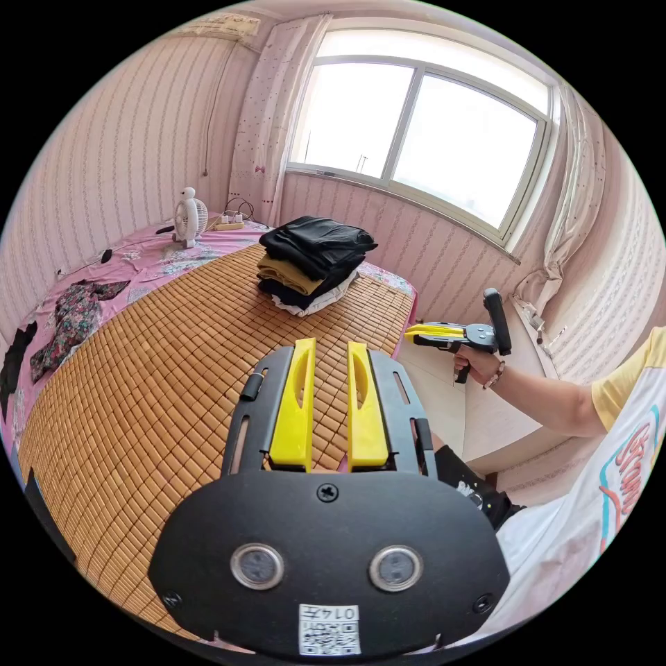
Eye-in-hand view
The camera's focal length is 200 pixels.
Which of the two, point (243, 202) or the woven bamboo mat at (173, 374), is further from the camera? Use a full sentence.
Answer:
Looking at point (243, 202) and the woven bamboo mat at (173, 374), the one further back is point (243, 202).
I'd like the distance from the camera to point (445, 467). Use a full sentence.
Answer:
The distance between the lens and point (445, 467) is 0.3 m.
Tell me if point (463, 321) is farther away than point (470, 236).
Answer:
Yes
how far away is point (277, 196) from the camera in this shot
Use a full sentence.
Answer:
From the lens, point (277, 196) is about 1.5 m away.
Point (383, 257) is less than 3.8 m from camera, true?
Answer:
Yes
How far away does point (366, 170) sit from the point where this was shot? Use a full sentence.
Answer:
The depth at point (366, 170) is 1.2 m.
